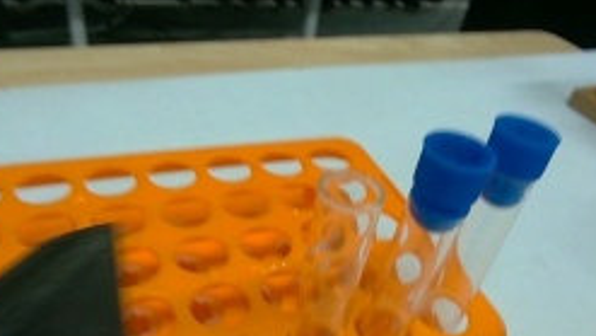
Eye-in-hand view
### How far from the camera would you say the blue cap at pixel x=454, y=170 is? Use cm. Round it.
about 11 cm

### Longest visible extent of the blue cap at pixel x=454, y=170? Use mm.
about 22 mm

